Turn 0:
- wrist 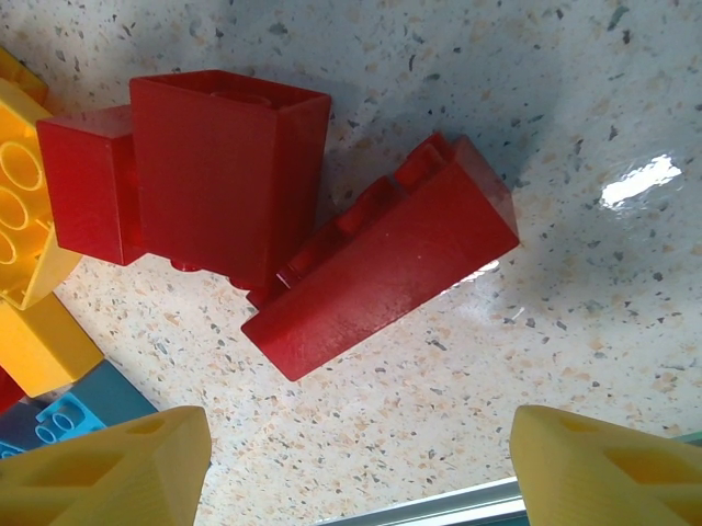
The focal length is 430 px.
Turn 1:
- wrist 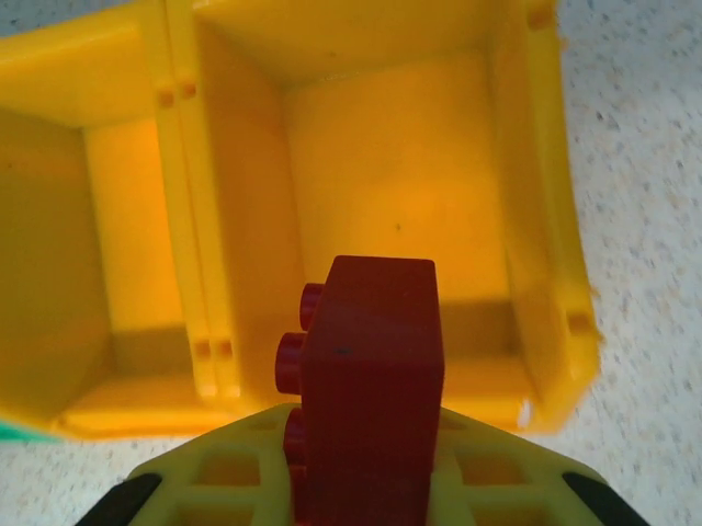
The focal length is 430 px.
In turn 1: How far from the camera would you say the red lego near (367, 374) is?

6.0 centimetres.

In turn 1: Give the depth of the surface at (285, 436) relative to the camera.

7.3 centimetres.

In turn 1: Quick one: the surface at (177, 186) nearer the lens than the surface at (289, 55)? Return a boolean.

True

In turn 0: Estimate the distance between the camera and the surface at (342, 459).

16.3 centimetres.

